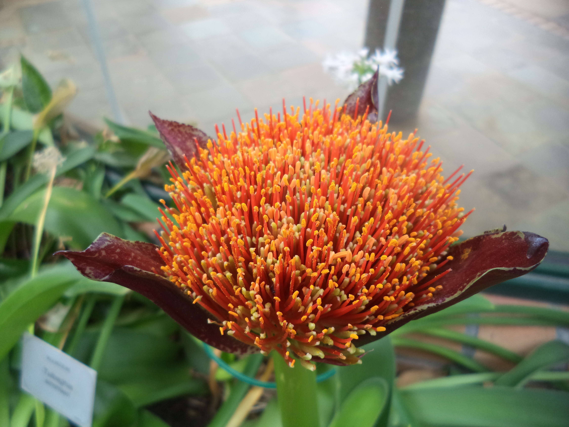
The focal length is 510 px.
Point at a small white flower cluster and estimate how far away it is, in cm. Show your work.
Location: (363, 66)
Edges: (324, 68), (401, 68)
Size in the image = 401 − 324 = 77 px
Real size ≈ 12.0 cm
Distance = focal length × real size ÷ size in the image = 510 × 12.0 ÷ 77 = 79.5 cm
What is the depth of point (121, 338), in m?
0.740
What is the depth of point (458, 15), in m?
0.748
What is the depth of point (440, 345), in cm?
80.8
